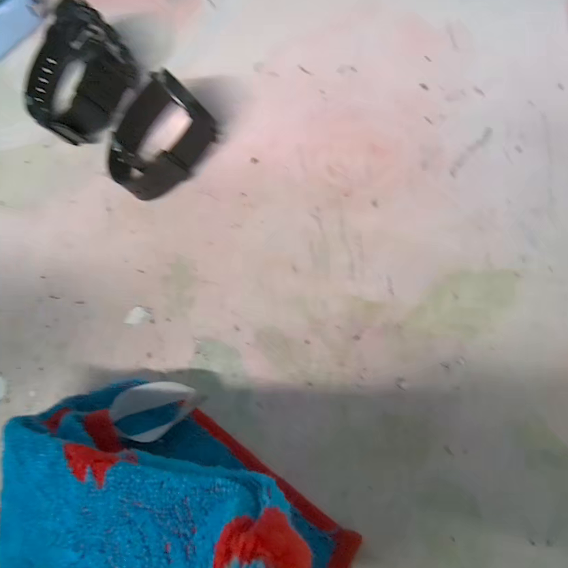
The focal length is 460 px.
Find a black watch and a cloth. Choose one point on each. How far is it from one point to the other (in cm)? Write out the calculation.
Black watch: pixel (148, 178), depth ≈ 26.2 cm
Cloth: pixel (139, 533), depth ≈ 16.3 cm
Difference in the image plane ≈ 15.2 cm
Depth difference = 26.2 − 16.3 = 9.9 cm
Total distance = √(difference in the image plane² + depth difference²) = √(15.2² + 9.9²) = 18.1 cm
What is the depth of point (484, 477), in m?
0.185
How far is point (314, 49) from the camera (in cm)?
27.6
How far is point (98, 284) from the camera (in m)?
0.275
